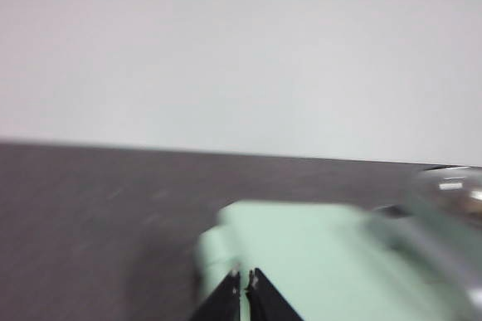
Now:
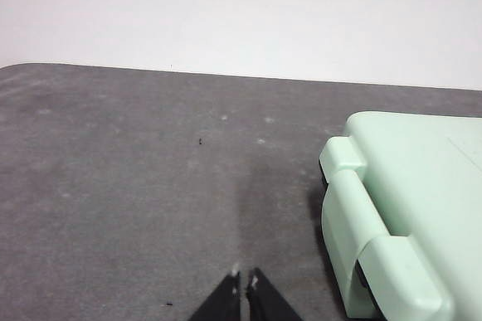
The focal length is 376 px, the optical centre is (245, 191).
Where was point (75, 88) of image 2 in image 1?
out of view
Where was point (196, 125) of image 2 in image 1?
[83, 205]
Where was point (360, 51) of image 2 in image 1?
[240, 127]
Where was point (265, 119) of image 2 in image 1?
[155, 195]
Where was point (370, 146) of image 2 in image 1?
[239, 238]
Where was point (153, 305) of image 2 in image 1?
out of view
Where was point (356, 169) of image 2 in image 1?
[227, 260]
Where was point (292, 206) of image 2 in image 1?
[178, 287]
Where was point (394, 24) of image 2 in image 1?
[267, 107]
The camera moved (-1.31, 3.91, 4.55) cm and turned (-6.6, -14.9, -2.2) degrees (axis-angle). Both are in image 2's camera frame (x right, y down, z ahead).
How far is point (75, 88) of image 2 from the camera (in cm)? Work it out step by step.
In image 1: out of view, so can't triangulate
Estimated depth ≈ 56.9 cm
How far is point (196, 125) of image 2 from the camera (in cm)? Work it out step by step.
In image 1: (83, 205)
Lens distortion: small
Corrected for the turn = (83, 205) rotated by (6.6, 14.9, 2.2) degrees = (190, 158)
Disparity in y = 158 − 125 = 33 px
Pixels from centre = 158 − 191 = -33 px
Depth = (focal length × move down − pixels from centre × move ahead) ÷ disparity = (376 × 3.91 − (-33) × 4.55) ÷ 33 = (1470.16 − (-150.15)) ÷ 33 = 1620.31 ÷ 33 = 49.1 cm
